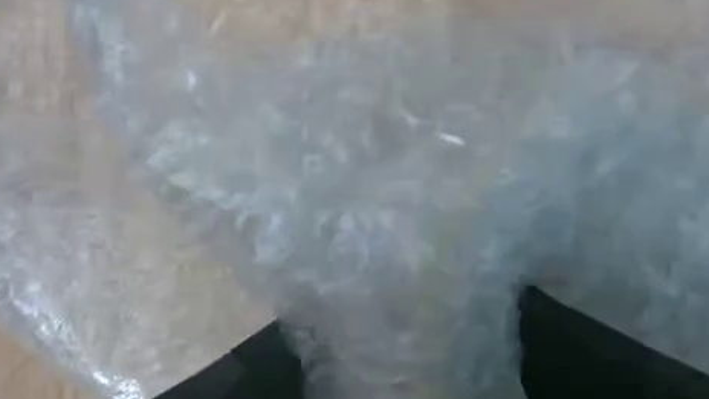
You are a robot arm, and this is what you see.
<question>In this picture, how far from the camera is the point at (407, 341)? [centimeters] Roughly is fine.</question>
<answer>10 cm</answer>
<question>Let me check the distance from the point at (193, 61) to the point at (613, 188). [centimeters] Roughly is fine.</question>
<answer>10 cm</answer>
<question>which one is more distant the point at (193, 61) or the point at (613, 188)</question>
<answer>The point at (193, 61)</answer>
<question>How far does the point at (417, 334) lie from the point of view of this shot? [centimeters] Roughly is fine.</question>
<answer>10 cm</answer>
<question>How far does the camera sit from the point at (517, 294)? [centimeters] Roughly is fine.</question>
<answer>10 cm</answer>
